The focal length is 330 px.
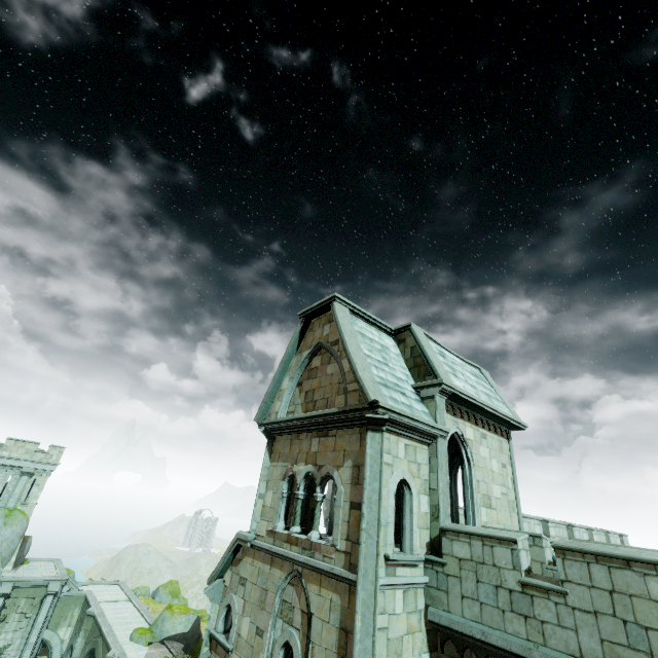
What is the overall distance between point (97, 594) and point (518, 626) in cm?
4163

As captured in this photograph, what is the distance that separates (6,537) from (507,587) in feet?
134

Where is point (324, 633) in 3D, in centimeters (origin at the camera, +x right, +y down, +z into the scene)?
(-12, 761, 821)

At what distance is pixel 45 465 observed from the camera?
3259 centimetres

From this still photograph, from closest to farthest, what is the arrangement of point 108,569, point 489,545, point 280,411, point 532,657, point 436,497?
point 532,657
point 489,545
point 436,497
point 280,411
point 108,569

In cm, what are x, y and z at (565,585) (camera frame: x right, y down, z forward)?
(500, 541, 694)

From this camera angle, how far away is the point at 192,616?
2602 cm

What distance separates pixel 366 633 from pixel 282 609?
346 cm

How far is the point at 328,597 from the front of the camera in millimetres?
8531

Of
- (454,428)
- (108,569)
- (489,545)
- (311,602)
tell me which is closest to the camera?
(489,545)

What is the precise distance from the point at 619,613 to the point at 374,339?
919 centimetres

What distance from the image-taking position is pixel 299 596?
9.36 m

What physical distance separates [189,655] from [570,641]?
2997cm

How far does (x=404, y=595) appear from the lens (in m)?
8.51

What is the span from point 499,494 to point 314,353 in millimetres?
9267

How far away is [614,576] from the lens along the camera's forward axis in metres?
6.47

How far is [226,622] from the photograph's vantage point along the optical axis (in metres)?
11.4

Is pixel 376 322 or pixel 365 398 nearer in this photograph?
pixel 365 398

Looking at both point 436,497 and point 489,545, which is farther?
point 436,497

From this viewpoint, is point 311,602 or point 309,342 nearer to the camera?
point 311,602

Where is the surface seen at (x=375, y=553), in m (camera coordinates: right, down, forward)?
(1.15, 5.53, 8.09)

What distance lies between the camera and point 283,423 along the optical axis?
12.6 m

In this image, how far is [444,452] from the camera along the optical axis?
10.9 m
